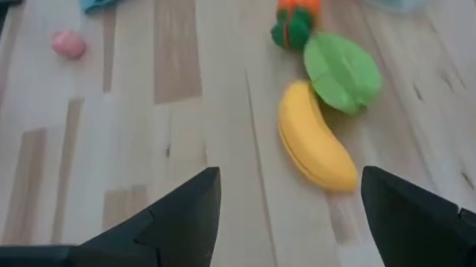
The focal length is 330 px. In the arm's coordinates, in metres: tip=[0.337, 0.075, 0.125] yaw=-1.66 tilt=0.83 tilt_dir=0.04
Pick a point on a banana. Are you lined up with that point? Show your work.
Banana: pixel (315, 149)
Where the gripper would land if it went straight down: (304, 236)
Gap right in the picture ≈ 0.011 m
Gap up in the picture ≈ 0.054 m
Picture right, in the arm's axes = (cos(yaw), sin(yaw)) = (cos(-1.66), sin(-1.66)) = (-0.089, -0.996)
Picture up, in the arm's axes = (-sin(yaw), cos(yaw)) = (0.996, -0.089)
Move = gap right × picture right + gap up × picture up = 0.011 × (-0.089, -0.996) + 0.054 × (0.996, -0.089) = (0.053, -0.016) m
New position = tip + move = (0.337, 0.075) + (0.053, -0.016) = (0.390, 0.059) m
Distance to move = √(0.053² + (-0.016)²) = 0.055 m
Lined up (within 0.02 m)? 0.055 ≥ 0.02, so no
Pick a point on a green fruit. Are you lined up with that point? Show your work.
Green fruit: pixel (342, 69)
Where the gripper would land if it went straight down: (304, 236)
Gap right in the picture ≈ 0.035 m
Gap up in the picture ≈ 0.116 m
Picture right, in the arm's axes = (cos(yaw), sin(yaw)) = (cos(-1.66), sin(-1.66)) = (-0.089, -0.996)
Picture up, in the arm's axes = (-sin(yaw), cos(yaw)) = (0.996, -0.089)
Move = gap right × picture right + gap up × picture up = 0.035 × (-0.089, -0.996) + 0.116 × (0.996, -0.089) = (0.112, -0.045) m
New position = tip + move = (0.337, 0.075) + (0.112, -0.045) = (0.449, 0.030) m
Distance to move = √(0.112² + (-0.045)²) = 0.121 m
Lined up (within 0.02 m)? 0.121 ≥ 0.02, so no
